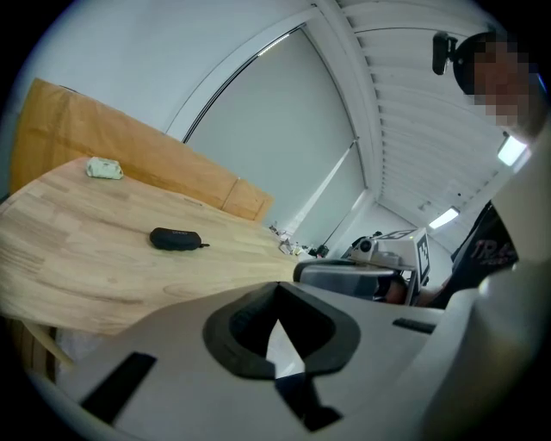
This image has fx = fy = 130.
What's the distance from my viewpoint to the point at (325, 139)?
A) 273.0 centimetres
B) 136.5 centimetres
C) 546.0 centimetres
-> B)
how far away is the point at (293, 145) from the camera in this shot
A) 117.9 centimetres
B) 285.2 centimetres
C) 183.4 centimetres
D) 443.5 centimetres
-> A)
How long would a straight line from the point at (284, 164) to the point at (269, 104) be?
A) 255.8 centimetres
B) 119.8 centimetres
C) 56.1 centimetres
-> C)
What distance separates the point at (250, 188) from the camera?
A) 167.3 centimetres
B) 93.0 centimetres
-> B)
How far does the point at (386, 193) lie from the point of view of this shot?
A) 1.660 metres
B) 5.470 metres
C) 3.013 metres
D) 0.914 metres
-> C)
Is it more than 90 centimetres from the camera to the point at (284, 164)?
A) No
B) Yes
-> B)
